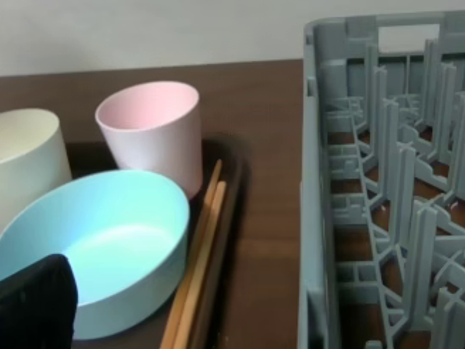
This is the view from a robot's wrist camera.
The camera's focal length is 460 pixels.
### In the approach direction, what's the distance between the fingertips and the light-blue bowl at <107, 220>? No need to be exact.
20cm

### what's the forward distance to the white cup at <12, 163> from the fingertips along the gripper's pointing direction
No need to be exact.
19cm

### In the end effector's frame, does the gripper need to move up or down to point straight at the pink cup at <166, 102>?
down

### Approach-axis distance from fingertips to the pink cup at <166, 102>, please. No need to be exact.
28cm

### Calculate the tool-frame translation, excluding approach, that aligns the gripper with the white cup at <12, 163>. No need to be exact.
left by 18cm, down by 8cm

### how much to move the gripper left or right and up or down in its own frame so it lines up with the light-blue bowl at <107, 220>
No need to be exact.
left by 14cm, down by 13cm

